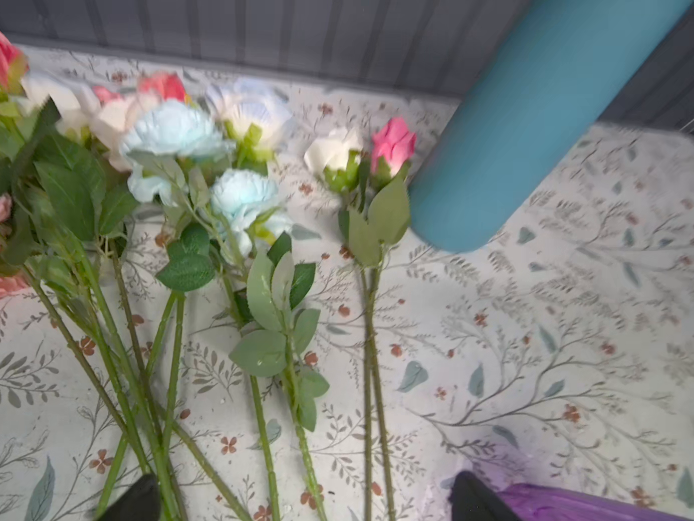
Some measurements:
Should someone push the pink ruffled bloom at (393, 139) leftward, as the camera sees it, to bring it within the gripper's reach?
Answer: yes
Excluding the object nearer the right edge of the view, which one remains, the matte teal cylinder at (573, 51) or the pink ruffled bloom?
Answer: the pink ruffled bloom
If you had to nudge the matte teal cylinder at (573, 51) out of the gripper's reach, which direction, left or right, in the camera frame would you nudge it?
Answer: right
